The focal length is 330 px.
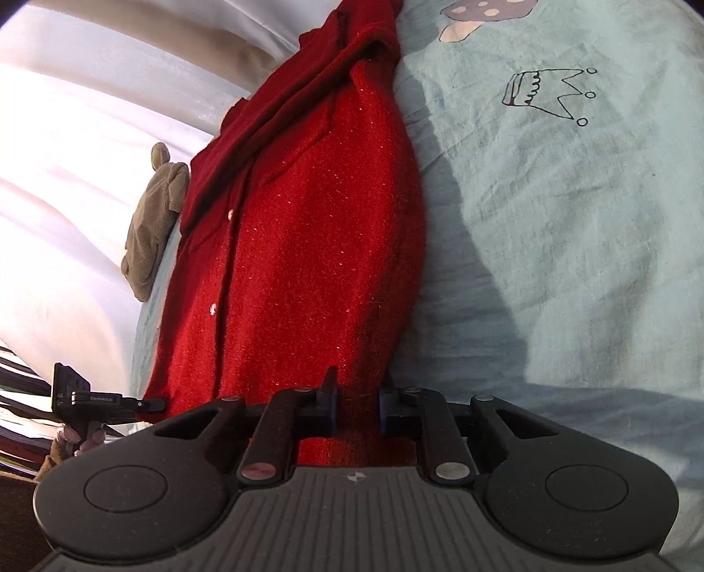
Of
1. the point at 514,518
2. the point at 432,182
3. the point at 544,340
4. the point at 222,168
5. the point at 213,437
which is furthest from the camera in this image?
the point at 222,168

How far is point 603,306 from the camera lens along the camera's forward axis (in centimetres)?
10.7

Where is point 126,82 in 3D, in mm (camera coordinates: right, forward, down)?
(-514, 466, -484)

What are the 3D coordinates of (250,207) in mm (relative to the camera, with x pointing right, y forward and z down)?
(-113, 323, -98)

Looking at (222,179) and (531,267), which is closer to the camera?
(531,267)

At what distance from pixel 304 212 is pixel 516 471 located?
21.8cm

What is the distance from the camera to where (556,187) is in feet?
0.433

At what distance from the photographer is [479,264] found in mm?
154

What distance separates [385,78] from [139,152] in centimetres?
84.4

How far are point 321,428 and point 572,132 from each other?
180mm

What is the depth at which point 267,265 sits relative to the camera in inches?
9.75

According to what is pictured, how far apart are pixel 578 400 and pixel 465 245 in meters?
0.095

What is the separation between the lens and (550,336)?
0.121m

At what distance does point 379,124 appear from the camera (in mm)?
197

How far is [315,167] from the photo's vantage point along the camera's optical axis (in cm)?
24.6

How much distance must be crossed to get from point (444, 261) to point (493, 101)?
0.371 feet

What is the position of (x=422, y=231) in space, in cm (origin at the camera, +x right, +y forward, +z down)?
(3.4, 17.0, -3.7)

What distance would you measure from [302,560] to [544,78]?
9.42 inches

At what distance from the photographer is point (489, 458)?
0.068m

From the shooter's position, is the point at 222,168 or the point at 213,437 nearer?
the point at 213,437

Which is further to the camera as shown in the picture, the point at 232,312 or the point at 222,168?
the point at 222,168

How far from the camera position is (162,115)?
604 mm

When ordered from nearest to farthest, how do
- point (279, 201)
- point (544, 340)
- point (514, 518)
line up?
point (514, 518)
point (544, 340)
point (279, 201)
